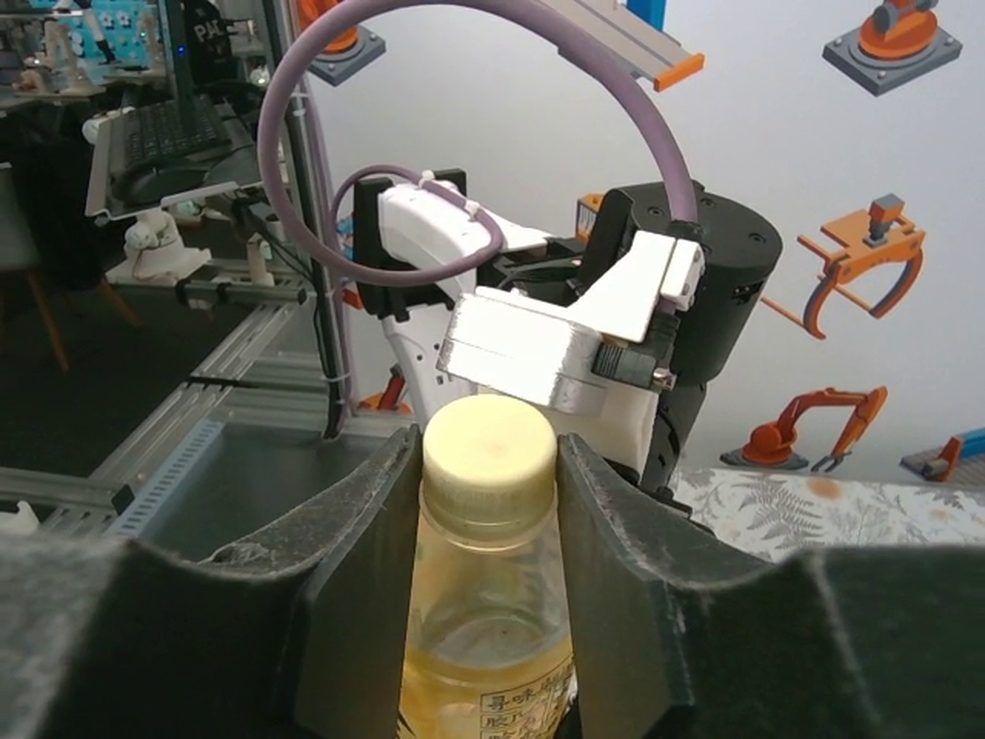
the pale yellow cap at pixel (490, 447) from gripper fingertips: 1.9 cm
